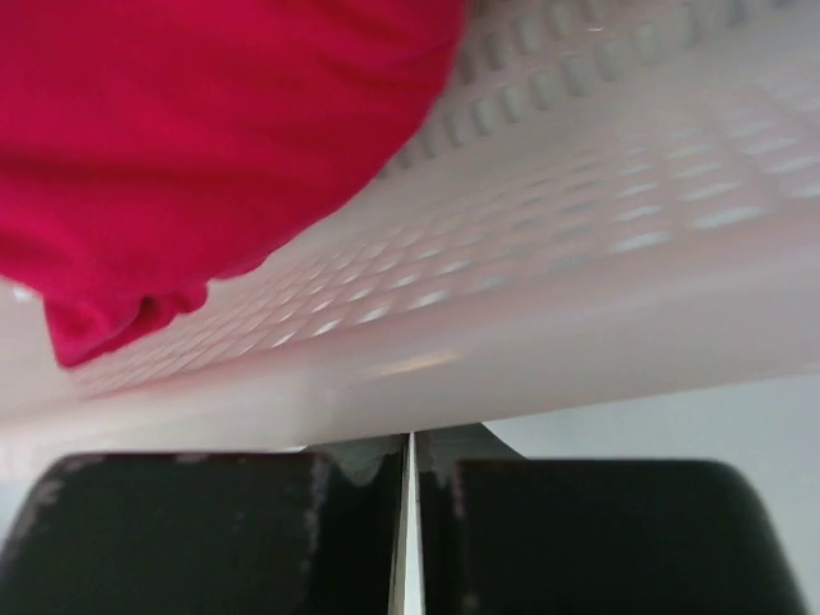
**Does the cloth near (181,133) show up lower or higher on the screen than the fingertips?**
higher

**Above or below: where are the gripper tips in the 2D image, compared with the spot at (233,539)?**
above

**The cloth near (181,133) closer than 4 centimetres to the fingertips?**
no

